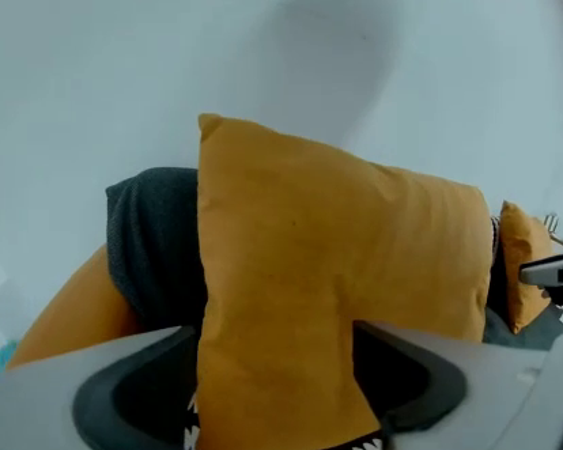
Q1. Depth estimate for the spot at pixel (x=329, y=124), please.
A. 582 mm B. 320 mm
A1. B.

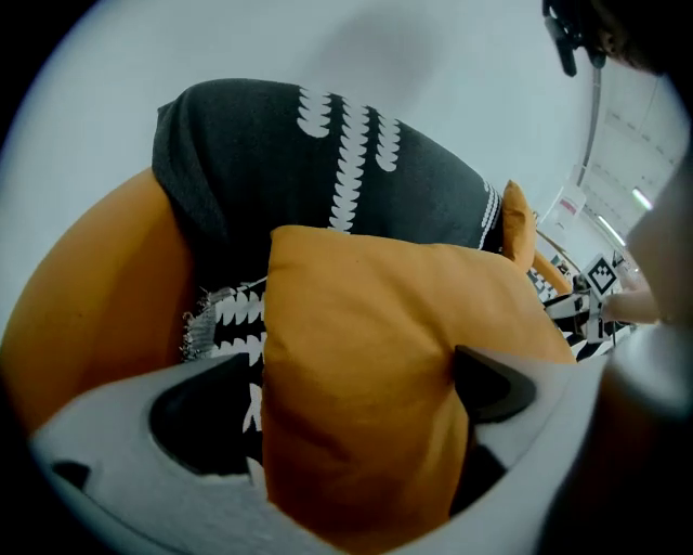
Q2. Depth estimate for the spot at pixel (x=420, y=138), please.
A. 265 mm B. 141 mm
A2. A.

